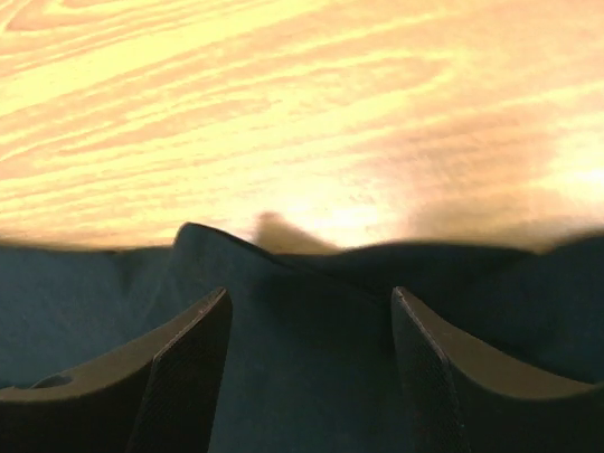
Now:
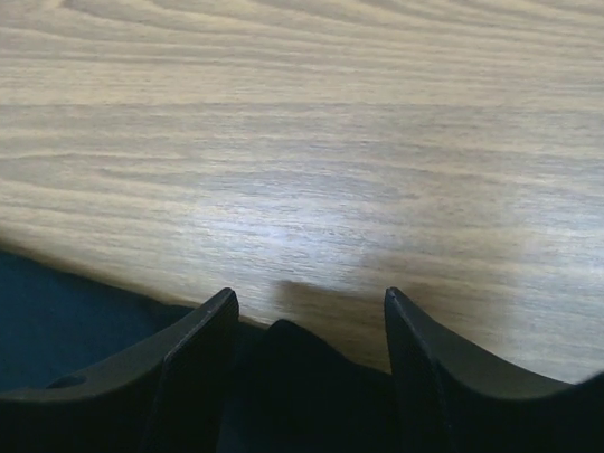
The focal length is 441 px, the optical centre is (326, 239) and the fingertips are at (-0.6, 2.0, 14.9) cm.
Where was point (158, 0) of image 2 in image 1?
[69, 3]
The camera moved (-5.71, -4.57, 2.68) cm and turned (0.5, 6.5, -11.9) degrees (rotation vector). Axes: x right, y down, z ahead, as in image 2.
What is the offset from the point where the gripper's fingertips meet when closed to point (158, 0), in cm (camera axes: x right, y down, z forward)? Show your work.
Match in image 1: (69, 3)
Lens distortion: small
Without the rotation = (69, 3) rotated by (-0.5, -6.5, 11.9) degrees = (58, -65)
Shift in x = 58 − 158 = -100 px
Pixels from centre = 58 − 326 = -268 px
Depth = (focal length × move right − pixels from centre × move ahead) / shift = (441 × (-5.71) − (-268) × 2.68) / (-100) = (-2518.11 − (-718.24)) / (-100) = -1799.87 / (-100) = 18.0 cm
Right of the camera ≈ -7.0 cm
Down from the camera ≈ -9.9 cm
From the fingertips = (right, down, depth) − fingertips = (-7.0, -9.9, 18.0) − (-0.6, 2.0, 14.9) = (-6.4, -11.9, 3.1) cm
If I closed now, would that point be between the fingertips? no
